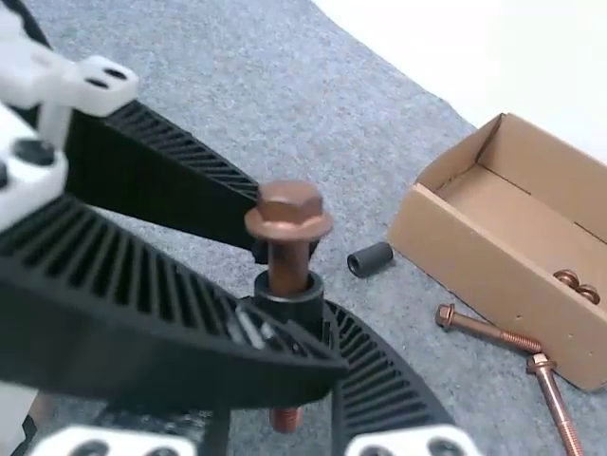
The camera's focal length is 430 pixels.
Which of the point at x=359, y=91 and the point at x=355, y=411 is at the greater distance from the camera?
The point at x=359, y=91.
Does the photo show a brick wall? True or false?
False.
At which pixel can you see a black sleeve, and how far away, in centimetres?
x=287, y=296, 11.1 cm
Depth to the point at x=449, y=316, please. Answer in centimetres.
Approx. 30.3 cm.
